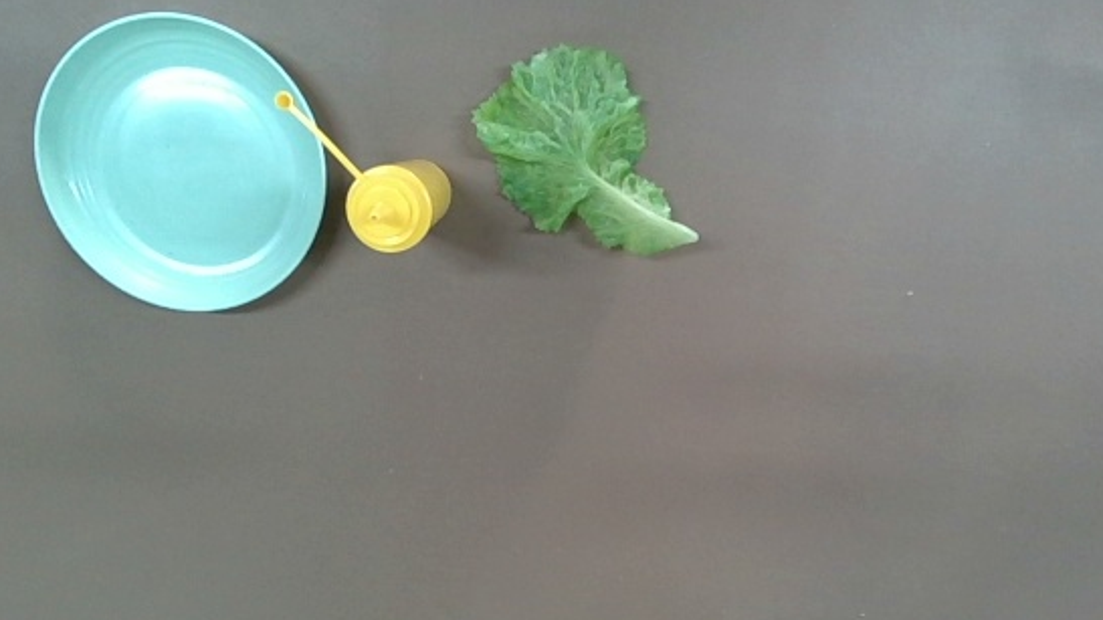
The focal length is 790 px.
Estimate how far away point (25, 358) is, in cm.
59.9
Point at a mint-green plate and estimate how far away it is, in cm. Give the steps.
Location: (180, 160)
Opposite edges: (83, 258), (278, 64)
Span in pixels = √((278 − 83)² + (258 − 64)²) = 275 px
Real span ≈ 19.7 cm
Depth = focal length × real span ÷ span in pixels = 790 × 19.7 ÷ 275 = 56.6 cm
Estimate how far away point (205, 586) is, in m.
0.66
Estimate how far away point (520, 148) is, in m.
0.54
